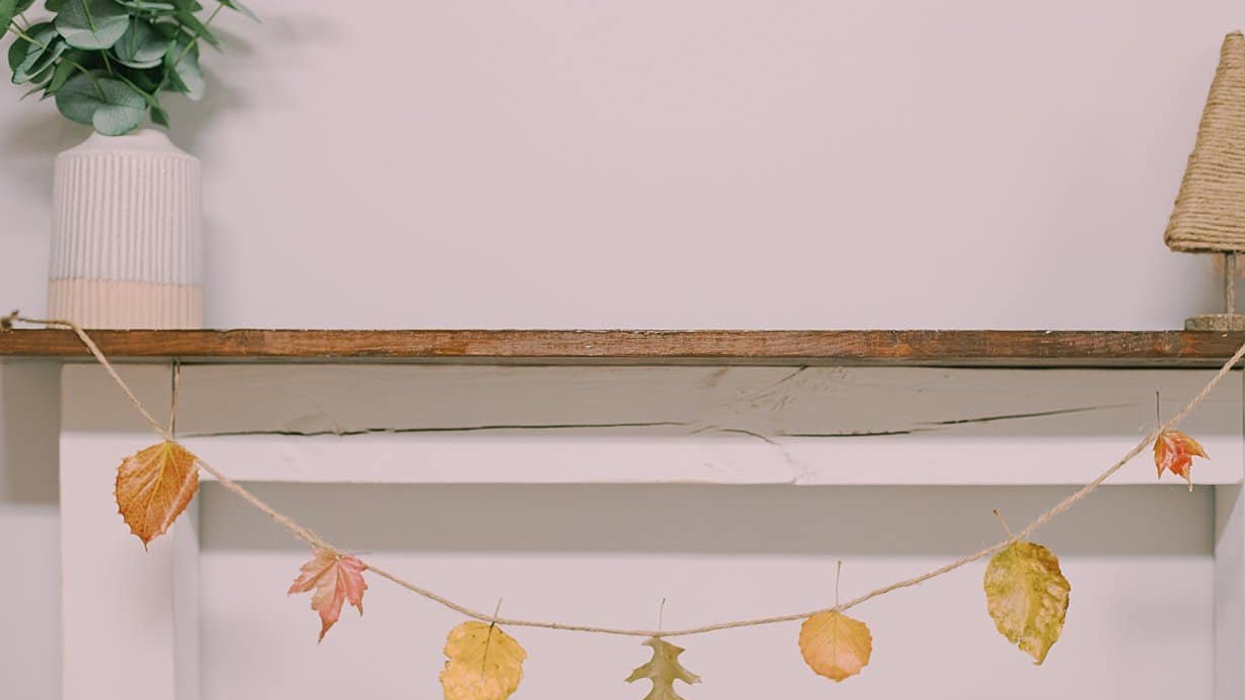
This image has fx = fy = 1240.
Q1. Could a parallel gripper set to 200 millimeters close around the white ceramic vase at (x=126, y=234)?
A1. Yes

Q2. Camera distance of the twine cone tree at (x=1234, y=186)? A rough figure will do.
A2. About 998 millimeters

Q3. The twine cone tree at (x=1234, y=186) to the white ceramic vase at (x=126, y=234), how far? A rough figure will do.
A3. About 919 millimeters

